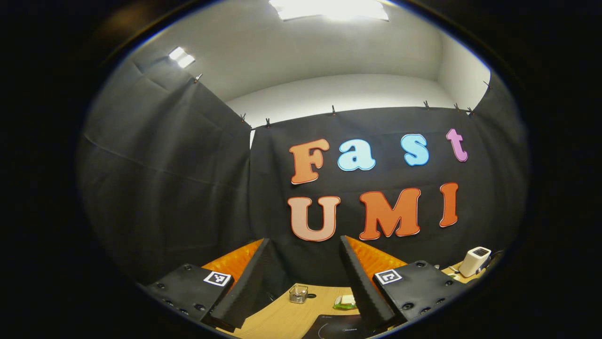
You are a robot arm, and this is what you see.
> Estimate the depth separation of point (271,233) relative to point (192,260). [metres]
0.407
> Give the depth of point (306,250) relative to the camera. [metres]
0.767
> how far away is point (388,197) from the camera in this shot
[metres]
0.647
> Assess if point (359,129) is at a larger distance from the camera than point (401,225). (yes/no)
yes
> How far from the camera would you say point (225,270) is, in metres?
0.077
